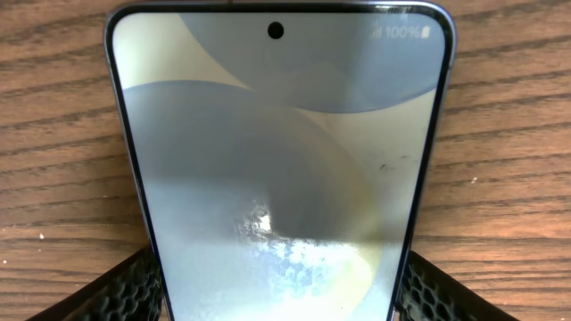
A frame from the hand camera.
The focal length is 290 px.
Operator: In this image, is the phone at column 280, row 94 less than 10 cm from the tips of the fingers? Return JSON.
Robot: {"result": true}
